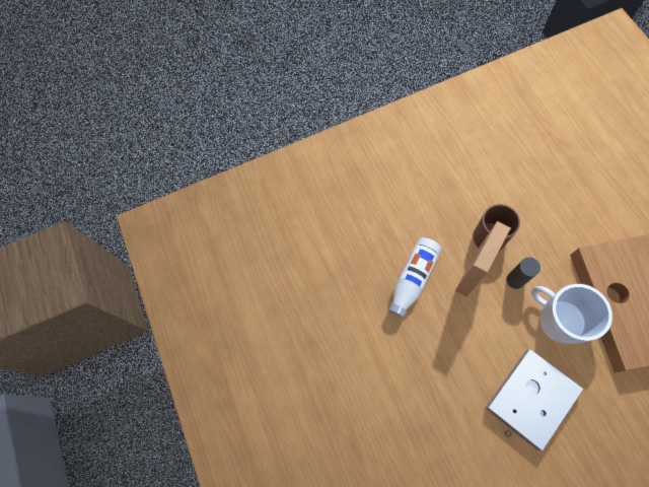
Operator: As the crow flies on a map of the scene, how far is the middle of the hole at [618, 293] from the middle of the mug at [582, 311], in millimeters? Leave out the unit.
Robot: 94
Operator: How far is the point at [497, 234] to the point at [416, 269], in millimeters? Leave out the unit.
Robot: 161
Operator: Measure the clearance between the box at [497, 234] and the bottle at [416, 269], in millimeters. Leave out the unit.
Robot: 53
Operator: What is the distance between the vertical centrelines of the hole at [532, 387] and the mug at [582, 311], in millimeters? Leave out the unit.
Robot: 137
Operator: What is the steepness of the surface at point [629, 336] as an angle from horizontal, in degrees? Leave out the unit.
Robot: 0
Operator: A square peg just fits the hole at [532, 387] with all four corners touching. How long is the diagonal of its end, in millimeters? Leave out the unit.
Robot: 24
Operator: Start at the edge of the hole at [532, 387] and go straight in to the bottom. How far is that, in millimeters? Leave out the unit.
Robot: 10
